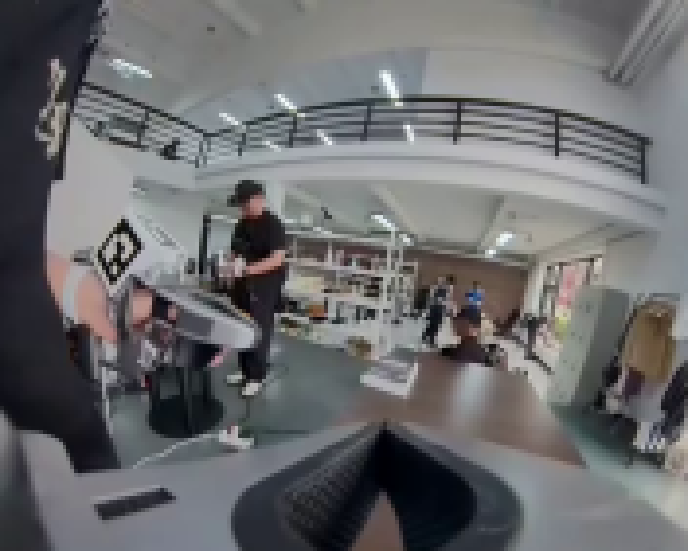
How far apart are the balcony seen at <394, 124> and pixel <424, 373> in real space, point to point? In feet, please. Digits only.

11.5

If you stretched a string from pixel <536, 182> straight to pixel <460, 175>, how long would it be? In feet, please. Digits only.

2.9

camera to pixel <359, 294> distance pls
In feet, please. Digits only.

12.0

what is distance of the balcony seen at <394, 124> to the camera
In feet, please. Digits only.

10.6

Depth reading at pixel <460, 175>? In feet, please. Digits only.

8.3

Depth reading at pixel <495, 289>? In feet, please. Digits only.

17.2

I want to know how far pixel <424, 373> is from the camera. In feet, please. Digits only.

3.3

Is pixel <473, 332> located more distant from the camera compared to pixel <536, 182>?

No.

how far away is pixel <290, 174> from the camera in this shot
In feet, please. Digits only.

12.2

